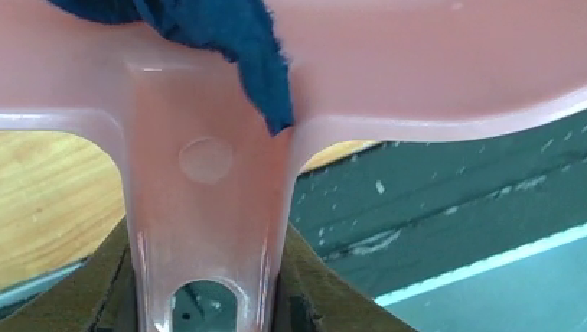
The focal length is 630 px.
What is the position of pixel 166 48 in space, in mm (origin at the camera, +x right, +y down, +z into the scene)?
(-19, -18, 91)

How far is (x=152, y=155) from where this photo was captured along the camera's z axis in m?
0.093

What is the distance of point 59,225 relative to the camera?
36.5 centimetres

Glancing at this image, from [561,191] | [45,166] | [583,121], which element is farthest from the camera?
[561,191]

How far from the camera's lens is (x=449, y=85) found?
9.7 centimetres

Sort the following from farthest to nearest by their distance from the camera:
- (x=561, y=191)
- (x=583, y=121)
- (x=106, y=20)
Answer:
(x=561, y=191) > (x=583, y=121) > (x=106, y=20)

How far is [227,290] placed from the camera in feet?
0.346

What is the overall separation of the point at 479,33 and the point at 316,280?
1.85 inches

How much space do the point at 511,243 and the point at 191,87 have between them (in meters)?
0.374

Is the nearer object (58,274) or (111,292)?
(111,292)

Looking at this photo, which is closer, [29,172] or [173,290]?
[173,290]

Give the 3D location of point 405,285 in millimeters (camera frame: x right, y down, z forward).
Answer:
(73, 80, 435)

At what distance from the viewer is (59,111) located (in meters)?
0.088

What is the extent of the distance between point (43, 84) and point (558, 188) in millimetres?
374

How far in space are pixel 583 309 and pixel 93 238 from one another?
35.3cm

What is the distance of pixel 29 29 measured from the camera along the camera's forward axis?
0.305 feet

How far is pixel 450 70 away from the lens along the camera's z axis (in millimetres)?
98

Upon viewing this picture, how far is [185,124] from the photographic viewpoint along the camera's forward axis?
3.66 inches

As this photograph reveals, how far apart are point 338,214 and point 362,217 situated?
0.016 meters

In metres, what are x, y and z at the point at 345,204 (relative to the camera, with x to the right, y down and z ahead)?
(0.030, 0.023, 0.389)

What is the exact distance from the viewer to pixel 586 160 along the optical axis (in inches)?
15.62

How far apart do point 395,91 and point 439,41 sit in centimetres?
1.3

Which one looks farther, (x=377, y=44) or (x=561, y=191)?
(x=561, y=191)
